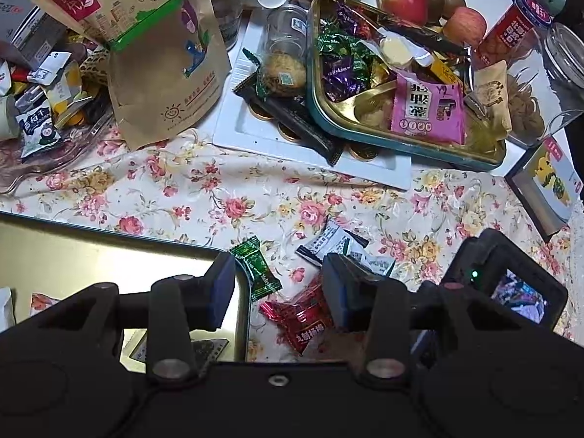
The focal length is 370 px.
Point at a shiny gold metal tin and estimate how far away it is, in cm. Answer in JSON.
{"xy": [25, 255], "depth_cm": 29.2}
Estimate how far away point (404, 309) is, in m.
0.082
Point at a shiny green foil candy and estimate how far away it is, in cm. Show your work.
Pixel: (264, 284)
Edge pixels: (243, 242), (267, 295)
Apparent size = √((267 - 243)² + (295 - 242)²) = 58 px
Physical size ≈ 5.6 cm
Depth = focal length · physical size / apparent size = 370 · 5.6 / 58 = 35.7 cm
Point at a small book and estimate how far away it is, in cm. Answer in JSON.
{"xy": [546, 182], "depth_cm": 43.2}
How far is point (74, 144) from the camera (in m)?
0.333
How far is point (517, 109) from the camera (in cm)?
46.0
